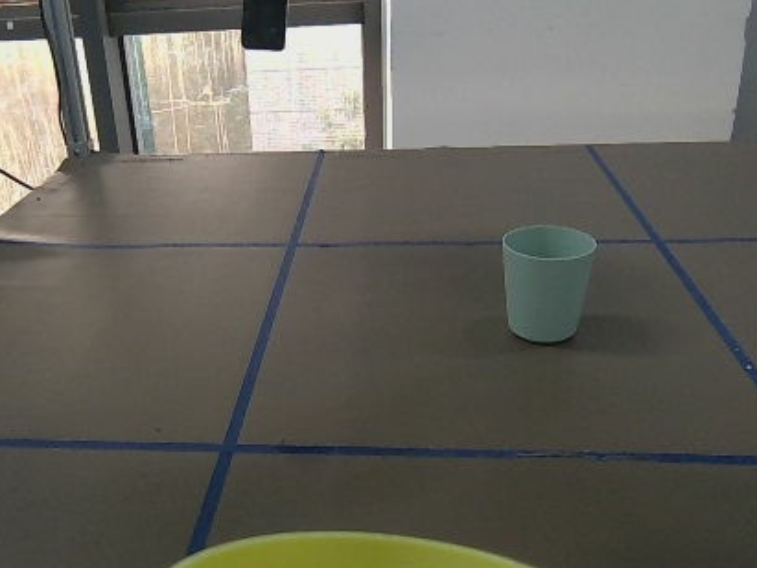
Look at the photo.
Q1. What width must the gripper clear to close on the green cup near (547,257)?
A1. Close to 6.6cm.

